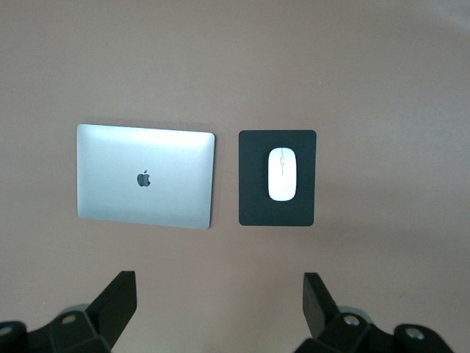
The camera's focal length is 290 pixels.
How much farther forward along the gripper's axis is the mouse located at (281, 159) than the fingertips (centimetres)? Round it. 43 cm
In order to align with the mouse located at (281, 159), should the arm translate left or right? right
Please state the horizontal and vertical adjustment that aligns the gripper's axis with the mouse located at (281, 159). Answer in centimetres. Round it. right: 10 cm and up: 7 cm
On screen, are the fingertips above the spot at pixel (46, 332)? yes
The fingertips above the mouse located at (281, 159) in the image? no
